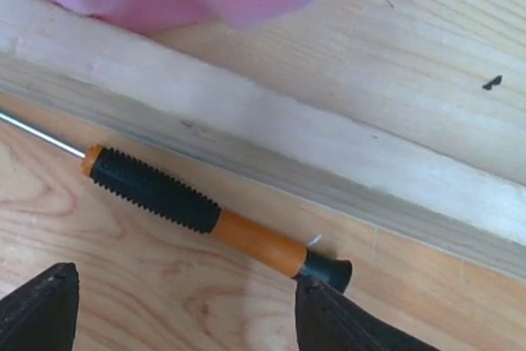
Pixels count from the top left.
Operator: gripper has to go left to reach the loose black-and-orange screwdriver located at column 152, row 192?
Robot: Yep.
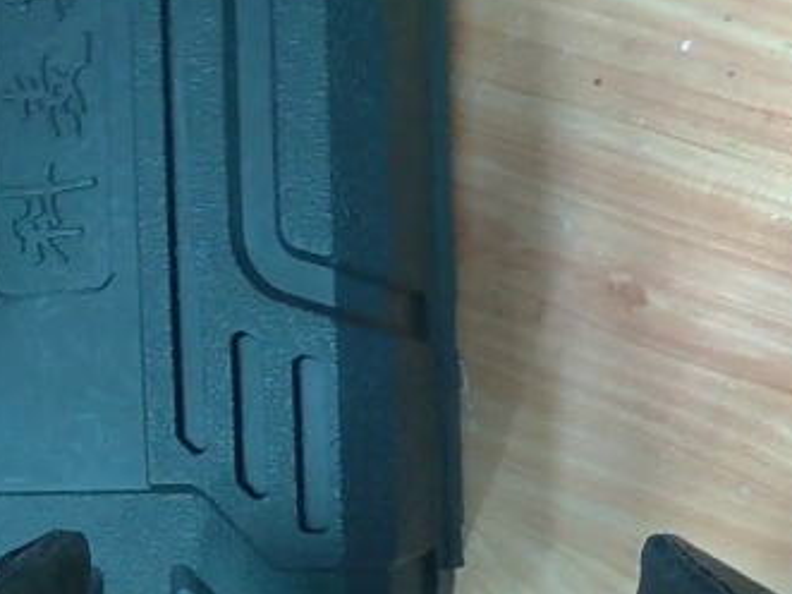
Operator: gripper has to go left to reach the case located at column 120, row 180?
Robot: Yep.
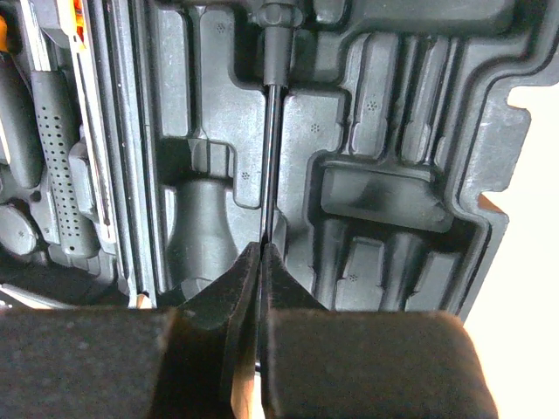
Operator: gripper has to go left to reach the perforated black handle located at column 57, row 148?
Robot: Yep.
